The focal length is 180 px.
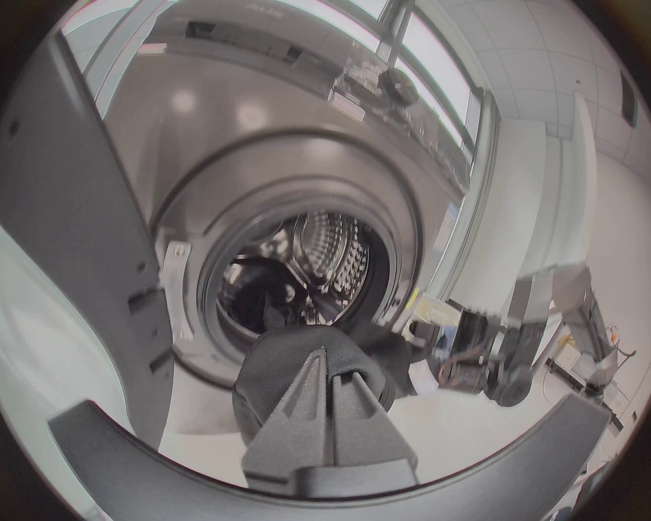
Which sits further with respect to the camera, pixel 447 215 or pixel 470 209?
pixel 470 209

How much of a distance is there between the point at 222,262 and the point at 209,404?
31.3 centimetres

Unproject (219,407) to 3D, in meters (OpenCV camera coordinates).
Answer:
(-0.215, 0.302, 0.256)

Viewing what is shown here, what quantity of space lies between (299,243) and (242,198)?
35.5 cm

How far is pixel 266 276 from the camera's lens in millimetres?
519

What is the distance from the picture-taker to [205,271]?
0.546ft

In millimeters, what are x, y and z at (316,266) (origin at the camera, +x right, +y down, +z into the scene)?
(-29, 22, 605)

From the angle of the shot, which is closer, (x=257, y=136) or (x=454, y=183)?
(x=257, y=136)

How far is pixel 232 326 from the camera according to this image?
27.7cm

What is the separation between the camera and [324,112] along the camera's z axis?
0.489 ft

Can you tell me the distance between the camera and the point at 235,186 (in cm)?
15.5

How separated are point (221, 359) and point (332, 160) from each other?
0.32m

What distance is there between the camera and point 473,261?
1807mm

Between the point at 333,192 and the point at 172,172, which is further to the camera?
the point at 333,192

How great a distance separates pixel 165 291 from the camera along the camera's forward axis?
151 millimetres

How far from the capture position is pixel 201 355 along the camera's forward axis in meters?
0.21

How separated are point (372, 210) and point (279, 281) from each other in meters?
0.40
